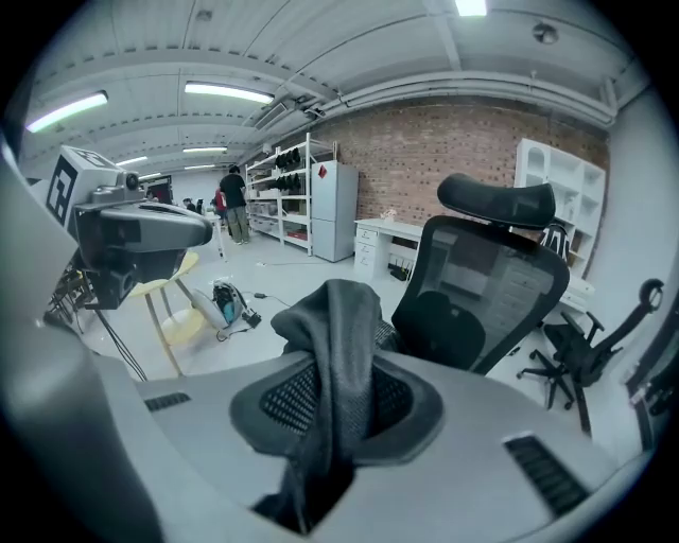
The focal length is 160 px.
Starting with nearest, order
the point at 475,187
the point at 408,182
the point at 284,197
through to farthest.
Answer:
the point at 475,187 < the point at 408,182 < the point at 284,197

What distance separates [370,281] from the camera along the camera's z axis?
205.7 centimetres

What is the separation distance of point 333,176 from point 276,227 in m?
1.929

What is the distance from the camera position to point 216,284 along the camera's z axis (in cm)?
116.9

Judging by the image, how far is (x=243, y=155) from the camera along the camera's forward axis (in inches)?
184.44

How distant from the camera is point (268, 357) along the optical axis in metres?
0.998

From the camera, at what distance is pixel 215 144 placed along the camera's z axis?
3.296 meters

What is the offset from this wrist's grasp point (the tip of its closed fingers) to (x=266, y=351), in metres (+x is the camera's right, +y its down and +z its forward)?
(-0.526, 0.555, 0.937)

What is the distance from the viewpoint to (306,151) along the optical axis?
2.019 m

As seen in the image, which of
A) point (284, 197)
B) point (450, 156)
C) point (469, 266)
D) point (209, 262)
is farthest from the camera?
point (284, 197)

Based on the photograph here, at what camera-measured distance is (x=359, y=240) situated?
80.34 inches

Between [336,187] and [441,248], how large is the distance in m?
1.835

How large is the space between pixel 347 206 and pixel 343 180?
1.238 feet

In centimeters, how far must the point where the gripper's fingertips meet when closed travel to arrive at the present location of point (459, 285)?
54.7

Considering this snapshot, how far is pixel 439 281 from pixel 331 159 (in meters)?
2.823

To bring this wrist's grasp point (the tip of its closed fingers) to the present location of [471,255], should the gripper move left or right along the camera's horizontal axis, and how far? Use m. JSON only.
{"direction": "right", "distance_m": 0.442}

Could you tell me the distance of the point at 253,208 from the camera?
12.352 feet

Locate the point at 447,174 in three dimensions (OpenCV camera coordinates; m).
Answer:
(1.281, -1.126, 1.523)

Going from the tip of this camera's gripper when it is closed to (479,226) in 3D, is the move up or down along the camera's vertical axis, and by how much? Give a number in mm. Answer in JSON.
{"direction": "up", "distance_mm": 195}

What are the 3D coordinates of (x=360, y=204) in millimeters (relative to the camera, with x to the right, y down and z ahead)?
(338, -1051, 2466)

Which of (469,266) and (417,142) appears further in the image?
(417,142)

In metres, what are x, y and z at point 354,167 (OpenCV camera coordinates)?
(0.249, -1.628, 2.290)

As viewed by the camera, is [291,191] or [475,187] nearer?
[475,187]

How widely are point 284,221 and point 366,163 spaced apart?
6.635ft

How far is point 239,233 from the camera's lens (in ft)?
10.378

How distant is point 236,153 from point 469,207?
7.067 metres

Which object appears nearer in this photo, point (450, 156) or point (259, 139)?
point (450, 156)
